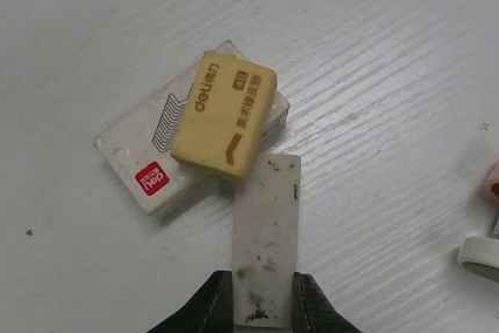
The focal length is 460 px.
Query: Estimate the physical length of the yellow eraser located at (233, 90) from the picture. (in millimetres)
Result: 33 millimetres end to end.
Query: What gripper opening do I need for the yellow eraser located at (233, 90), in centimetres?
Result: Somewhere near 2.2 centimetres.
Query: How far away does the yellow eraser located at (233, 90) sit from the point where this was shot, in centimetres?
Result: Around 12.8 centimetres.
